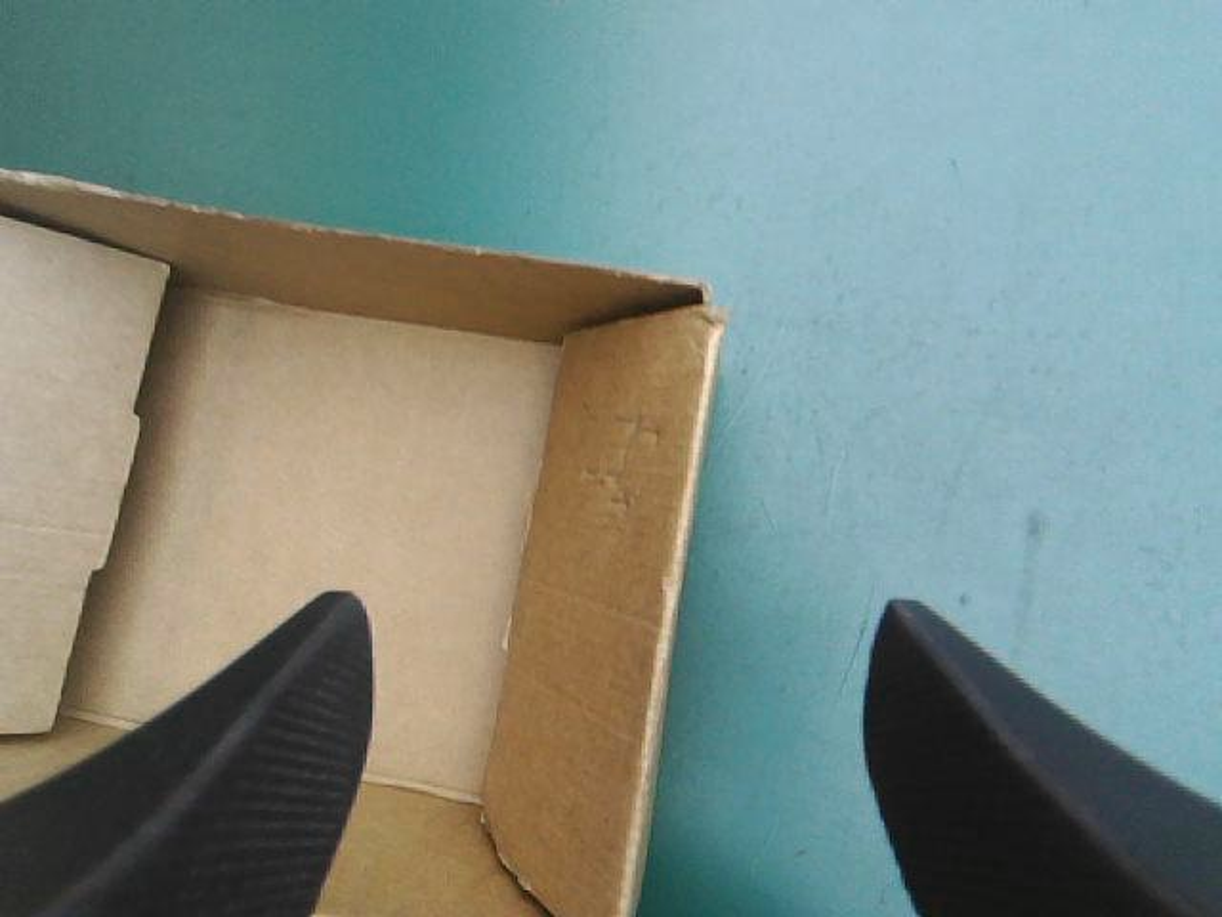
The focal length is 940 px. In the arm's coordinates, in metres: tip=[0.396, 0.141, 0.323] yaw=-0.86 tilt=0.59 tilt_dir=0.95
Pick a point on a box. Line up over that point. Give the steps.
Box: at (451, 434)
Spot straight below the gripper: (702, 631)
Gap right in the image ≈ -0.098 m
Gap up in the image ≈ 0.073 m
Image right, in the arm's axes = (cos(yaw), sin(yaw)) = (cos(-0.86), sin(-0.86)) = (0.652, -0.758)
Image up, in the arm's axes = (-sin(yaw), cos(yaw)) = (0.758, 0.652)
Move = gap right * image right + gap up * image up = -0.098 * (0.652, -0.758) + 0.073 * (0.758, 0.652) = (-0.009, 0.122) m
New position = tip + move = (0.396, 0.141) + (-0.009, 0.122) = (0.387, 0.263) m
Distance to move = sqrt((-0.009)^2 + 0.122^2) = 0.122 m
Lined up before the move (within 0.02 m)? 0.122 >= 0.02, so no
